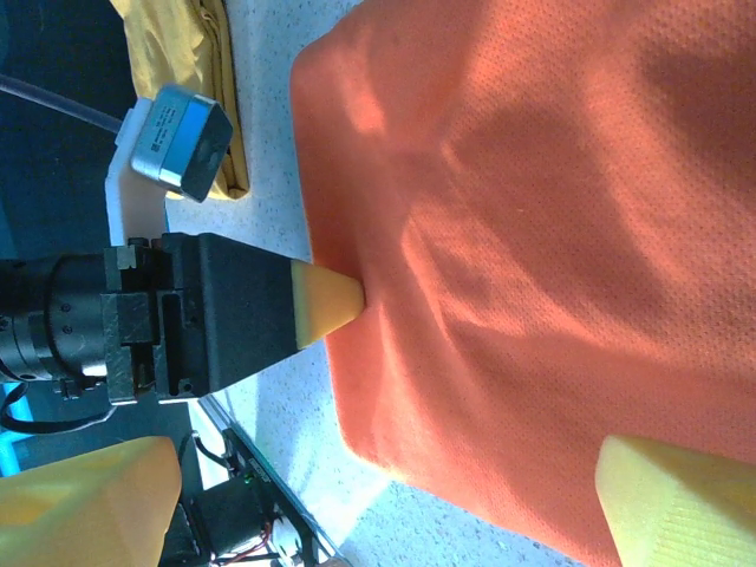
[request] Determine the displacement, expressed in the gripper frame, that brings the fingertips to the cloth at [177, 38].
[reply] The fingertips will meet the cloth at [177, 38] after a gripper-frame move of 154 mm left, 88 mm up and 320 mm forward.
